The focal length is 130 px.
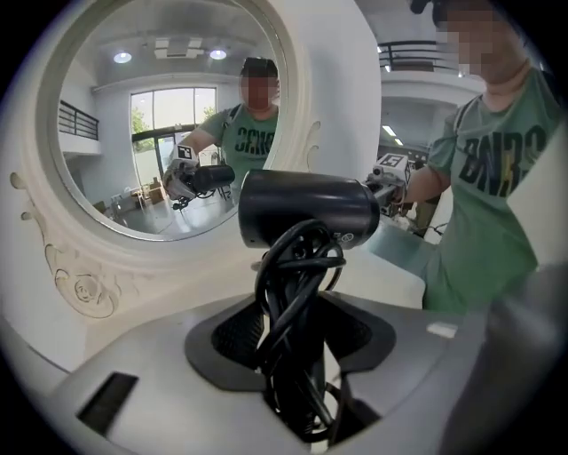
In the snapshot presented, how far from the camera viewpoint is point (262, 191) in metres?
0.10

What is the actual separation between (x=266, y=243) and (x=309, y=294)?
0.170 feet

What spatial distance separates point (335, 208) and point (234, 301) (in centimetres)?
10.3

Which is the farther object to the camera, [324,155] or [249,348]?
[324,155]

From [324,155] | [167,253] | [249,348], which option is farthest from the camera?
[324,155]

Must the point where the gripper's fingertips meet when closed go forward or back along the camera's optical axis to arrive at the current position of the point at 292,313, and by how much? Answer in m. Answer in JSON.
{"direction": "back", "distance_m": 0.027}

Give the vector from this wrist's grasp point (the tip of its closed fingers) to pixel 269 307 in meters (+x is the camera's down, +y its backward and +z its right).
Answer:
(0.007, 0.019, -0.020)

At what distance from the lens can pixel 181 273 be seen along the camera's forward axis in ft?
0.71

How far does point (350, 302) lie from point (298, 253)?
2.00 inches

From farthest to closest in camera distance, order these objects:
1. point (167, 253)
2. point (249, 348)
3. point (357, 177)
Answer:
point (357, 177), point (167, 253), point (249, 348)

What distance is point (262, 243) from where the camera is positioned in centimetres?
11.0

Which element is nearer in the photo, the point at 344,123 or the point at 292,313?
the point at 292,313

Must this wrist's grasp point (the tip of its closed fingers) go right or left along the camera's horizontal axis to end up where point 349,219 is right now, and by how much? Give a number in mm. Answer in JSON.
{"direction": "right", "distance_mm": 44}

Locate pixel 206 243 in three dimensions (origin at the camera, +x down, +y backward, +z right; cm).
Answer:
(3.0, -22.9, -14.9)

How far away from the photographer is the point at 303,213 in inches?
3.98

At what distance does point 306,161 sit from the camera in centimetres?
31.6

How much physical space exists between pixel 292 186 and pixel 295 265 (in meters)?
0.06

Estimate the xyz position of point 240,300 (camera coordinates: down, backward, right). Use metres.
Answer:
(0.053, -0.086, -0.033)

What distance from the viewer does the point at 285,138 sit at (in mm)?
259

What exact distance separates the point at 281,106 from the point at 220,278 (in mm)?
411

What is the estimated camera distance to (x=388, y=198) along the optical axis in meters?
0.27

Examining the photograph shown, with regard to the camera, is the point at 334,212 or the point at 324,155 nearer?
the point at 334,212

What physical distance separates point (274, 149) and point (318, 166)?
0.516 ft

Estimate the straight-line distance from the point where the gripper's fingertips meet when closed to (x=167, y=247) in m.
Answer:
0.23

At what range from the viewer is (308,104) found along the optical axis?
0.774 ft

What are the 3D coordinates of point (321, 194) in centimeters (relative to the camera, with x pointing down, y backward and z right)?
(-2.6, -10.2, 2.9)

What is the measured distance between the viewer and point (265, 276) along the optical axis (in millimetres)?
93
